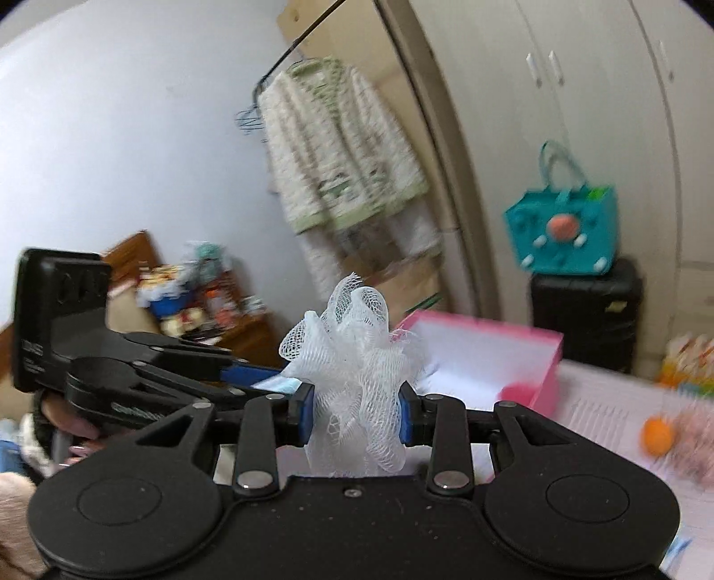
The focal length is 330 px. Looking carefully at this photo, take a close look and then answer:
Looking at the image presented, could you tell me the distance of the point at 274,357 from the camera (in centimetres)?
137.6

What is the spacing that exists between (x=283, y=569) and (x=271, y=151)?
1191 mm

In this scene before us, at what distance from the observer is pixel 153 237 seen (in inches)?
52.42

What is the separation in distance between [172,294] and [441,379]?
1178 millimetres

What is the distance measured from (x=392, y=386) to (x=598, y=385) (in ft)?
1.21

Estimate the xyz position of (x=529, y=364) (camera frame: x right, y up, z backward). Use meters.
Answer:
(0.203, -0.062, -0.338)

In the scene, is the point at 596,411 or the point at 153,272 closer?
the point at 596,411

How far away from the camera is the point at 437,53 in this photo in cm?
82.1

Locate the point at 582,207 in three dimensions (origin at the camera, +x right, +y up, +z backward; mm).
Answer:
(571, 254, -651)

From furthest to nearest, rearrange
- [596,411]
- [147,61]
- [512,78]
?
[147,61]
[512,78]
[596,411]

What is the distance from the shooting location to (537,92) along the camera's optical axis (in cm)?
69.5

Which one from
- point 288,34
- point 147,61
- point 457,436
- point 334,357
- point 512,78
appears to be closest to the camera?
point 457,436

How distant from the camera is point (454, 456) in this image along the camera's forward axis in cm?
6.3

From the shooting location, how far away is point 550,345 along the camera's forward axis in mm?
305

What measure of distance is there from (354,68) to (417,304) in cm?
99.3

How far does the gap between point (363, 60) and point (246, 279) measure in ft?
3.85

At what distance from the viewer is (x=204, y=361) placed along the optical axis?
21.7 centimetres

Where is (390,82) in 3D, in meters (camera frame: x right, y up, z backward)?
(0.151, 0.900, -1.084)

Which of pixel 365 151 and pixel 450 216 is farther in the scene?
pixel 450 216

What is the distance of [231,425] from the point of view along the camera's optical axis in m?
0.09

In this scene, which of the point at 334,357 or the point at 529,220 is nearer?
the point at 334,357

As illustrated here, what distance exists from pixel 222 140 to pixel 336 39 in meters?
0.73

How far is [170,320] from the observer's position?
1.28 metres
